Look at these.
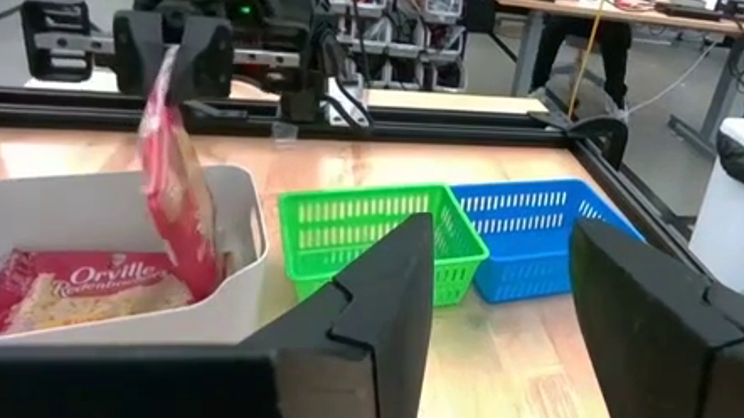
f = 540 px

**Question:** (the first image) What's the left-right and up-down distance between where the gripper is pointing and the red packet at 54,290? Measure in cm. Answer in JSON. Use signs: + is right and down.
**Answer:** {"right_cm": -26, "down_cm": 15}

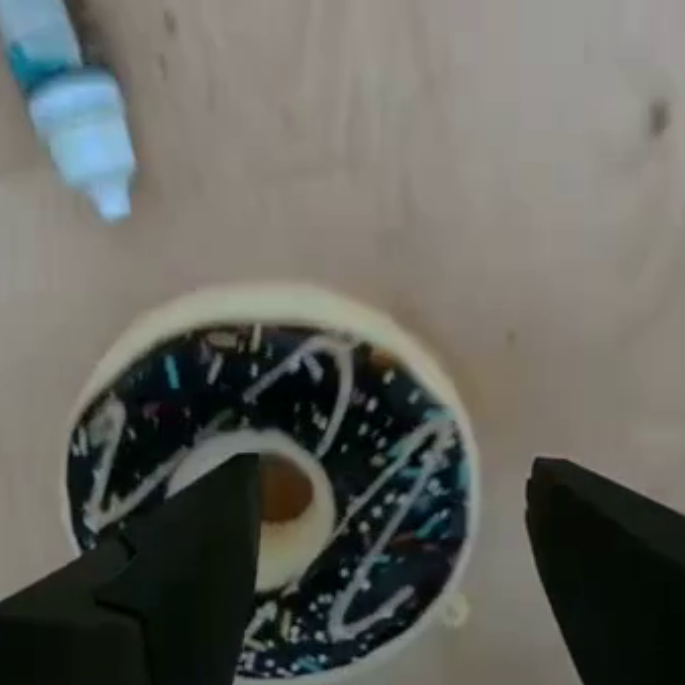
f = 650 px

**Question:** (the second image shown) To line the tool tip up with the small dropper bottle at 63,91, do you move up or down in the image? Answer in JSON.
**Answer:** {"answer": "up"}

